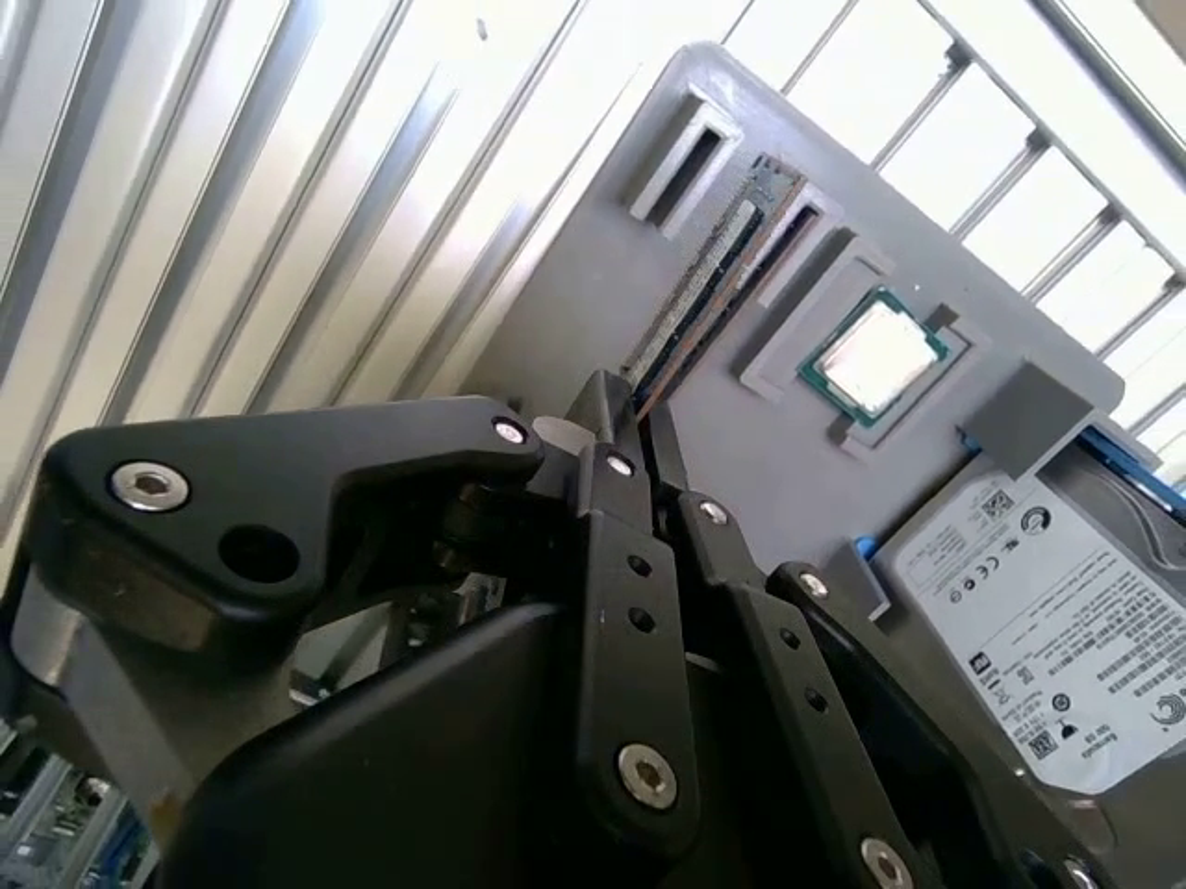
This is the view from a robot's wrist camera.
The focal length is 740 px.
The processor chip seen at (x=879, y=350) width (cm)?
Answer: 3.6 cm.
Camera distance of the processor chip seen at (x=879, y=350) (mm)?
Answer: 241 mm.
